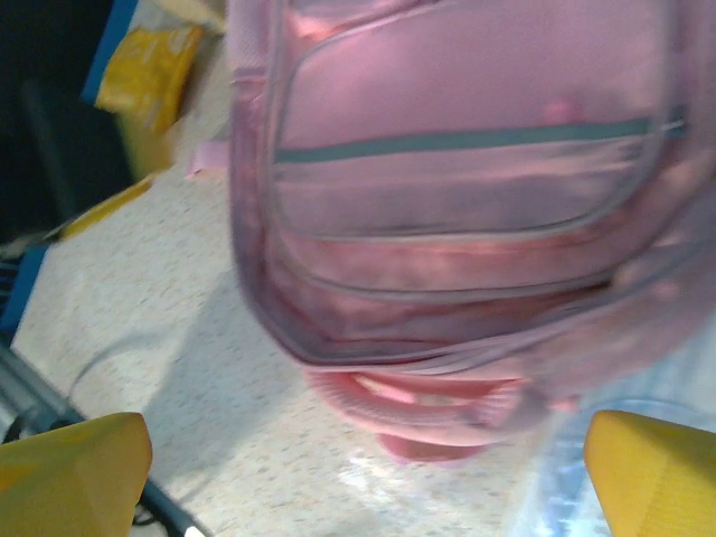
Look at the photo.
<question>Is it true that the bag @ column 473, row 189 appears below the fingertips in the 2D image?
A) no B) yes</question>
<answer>A)</answer>
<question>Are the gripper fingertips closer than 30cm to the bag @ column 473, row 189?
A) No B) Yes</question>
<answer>B)</answer>
